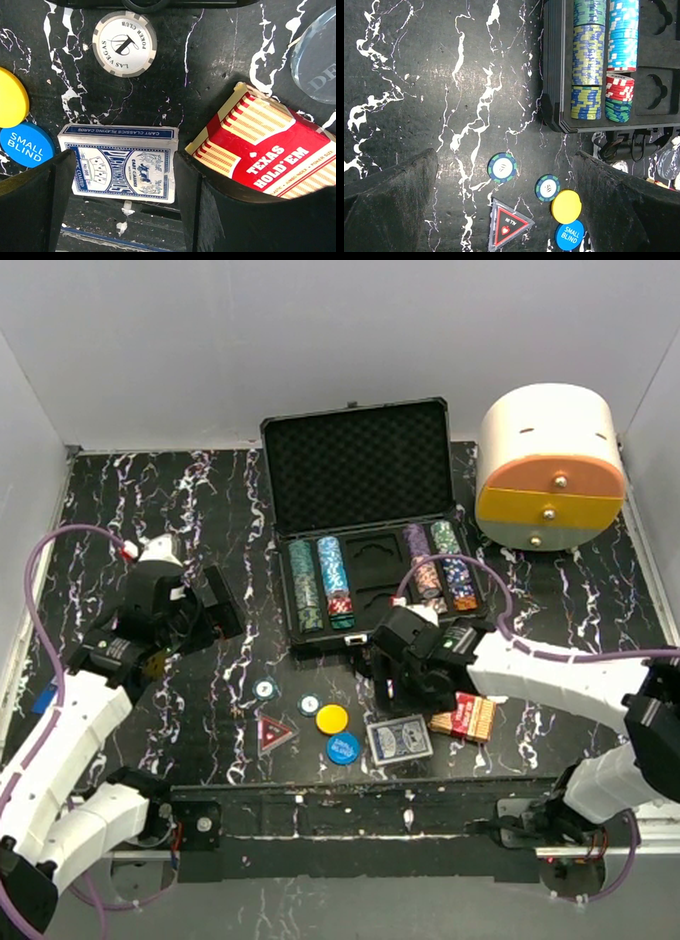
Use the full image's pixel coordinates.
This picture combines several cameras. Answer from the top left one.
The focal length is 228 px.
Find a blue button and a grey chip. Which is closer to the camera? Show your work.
Blue button: at (26, 145), depth ≈ 20.1 cm
Grey chip: at (125, 36), depth ≈ 13.6 cm
Compare the depths: 13.6 < 20.1
Closer: grey chip
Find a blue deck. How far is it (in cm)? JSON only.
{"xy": [119, 169], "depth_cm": 18.0}
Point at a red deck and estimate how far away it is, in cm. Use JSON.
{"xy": [279, 152], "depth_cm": 14.5}
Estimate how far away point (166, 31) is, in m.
0.137
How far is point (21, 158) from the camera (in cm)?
21.2
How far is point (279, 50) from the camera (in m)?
0.132
